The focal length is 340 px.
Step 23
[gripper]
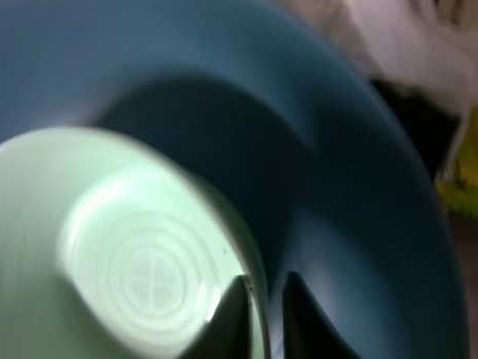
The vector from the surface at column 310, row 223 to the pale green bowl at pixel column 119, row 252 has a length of 81 millimeters.
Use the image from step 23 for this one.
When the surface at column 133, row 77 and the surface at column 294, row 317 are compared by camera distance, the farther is the surface at column 133, row 77.
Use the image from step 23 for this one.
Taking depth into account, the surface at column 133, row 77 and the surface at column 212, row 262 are 82 millimeters apart.
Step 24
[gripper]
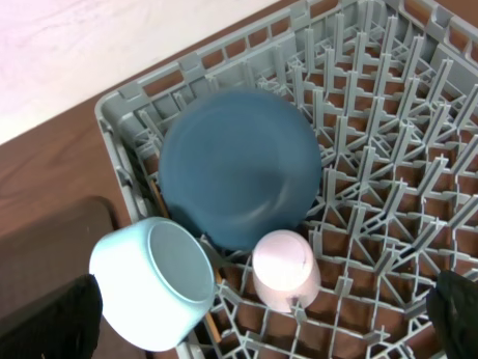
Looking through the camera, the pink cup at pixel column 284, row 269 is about 304 millimeters away.
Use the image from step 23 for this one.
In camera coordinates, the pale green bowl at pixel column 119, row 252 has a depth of 144 millimeters.
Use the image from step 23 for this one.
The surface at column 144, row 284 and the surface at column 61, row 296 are 38 millimeters apart.
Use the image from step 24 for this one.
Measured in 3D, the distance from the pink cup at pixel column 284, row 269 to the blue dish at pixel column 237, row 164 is 121 millimeters.
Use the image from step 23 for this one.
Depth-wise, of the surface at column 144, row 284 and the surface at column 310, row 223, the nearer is the surface at column 310, row 223.
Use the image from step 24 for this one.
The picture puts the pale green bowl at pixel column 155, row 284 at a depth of 264 millimeters.
